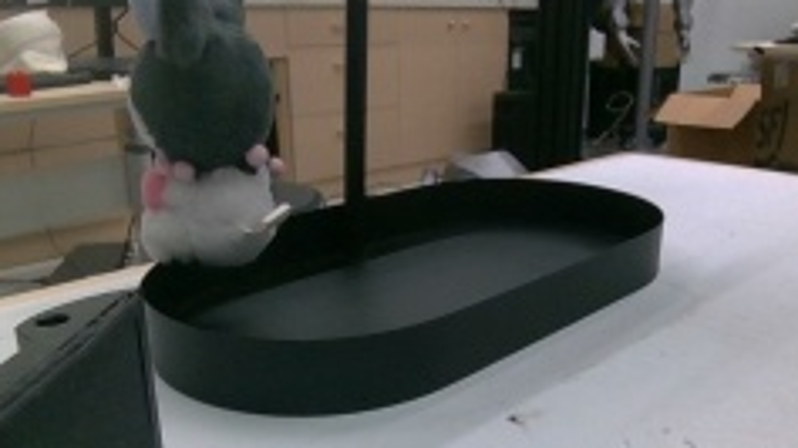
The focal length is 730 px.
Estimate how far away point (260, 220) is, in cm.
31.8
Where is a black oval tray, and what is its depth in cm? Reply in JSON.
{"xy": [402, 288], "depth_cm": 38.4}
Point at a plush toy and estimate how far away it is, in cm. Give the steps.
Position in the image: (200, 85)
Opposite edges: (132, 110), (270, 99)
Span in pixels = √((270 − 132)² + (110 − 99)²) = 138 px
Real span ≈ 5.6 cm
Distance from the camera = focal length × real span / span in pixels = 730 × 5.6 / 138 = 29.6 cm
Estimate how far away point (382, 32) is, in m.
3.05
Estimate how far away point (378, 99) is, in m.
3.12
